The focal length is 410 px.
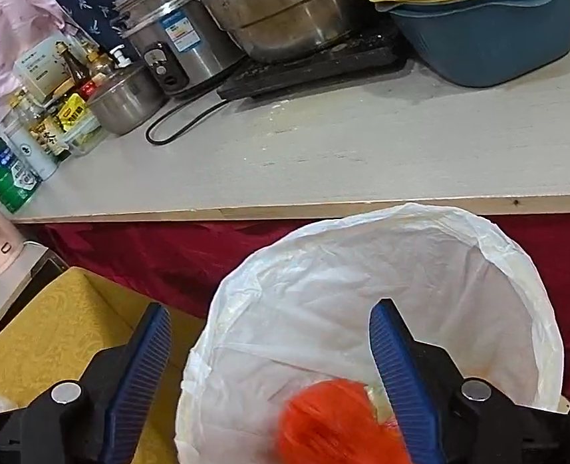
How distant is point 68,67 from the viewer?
105.5 cm

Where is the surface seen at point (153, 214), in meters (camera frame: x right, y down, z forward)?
(-0.163, -0.021, 0.494)

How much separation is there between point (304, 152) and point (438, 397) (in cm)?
36.1

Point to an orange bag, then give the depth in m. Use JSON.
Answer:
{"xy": [354, 447], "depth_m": 0.296}

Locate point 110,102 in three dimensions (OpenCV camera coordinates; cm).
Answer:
(-38.2, -28.2, 81.6)

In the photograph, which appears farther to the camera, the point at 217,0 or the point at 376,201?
the point at 217,0

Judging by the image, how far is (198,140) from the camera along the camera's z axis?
59.2cm

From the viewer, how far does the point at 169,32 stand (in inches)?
26.55

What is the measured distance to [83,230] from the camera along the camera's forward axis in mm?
865

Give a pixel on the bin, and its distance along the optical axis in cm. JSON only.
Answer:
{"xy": [519, 293], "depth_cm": 21.6}

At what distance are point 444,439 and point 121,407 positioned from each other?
66mm

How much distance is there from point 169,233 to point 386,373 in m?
0.68

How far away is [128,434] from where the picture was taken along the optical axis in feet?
0.26

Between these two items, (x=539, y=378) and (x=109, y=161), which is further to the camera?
(x=109, y=161)

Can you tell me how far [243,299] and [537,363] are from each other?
220 millimetres

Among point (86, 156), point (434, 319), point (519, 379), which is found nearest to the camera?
point (519, 379)

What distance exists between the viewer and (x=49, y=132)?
101.3 centimetres

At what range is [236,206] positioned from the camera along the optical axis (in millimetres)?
405

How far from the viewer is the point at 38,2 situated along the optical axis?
1007mm
